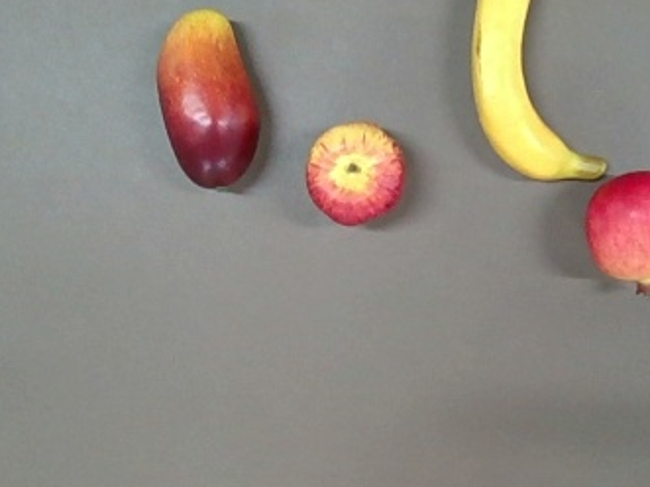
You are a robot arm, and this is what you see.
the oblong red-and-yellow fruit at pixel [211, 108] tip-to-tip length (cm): 11.6
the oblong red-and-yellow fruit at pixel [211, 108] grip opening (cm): 6.4
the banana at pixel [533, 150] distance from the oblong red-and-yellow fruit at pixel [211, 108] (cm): 22.6
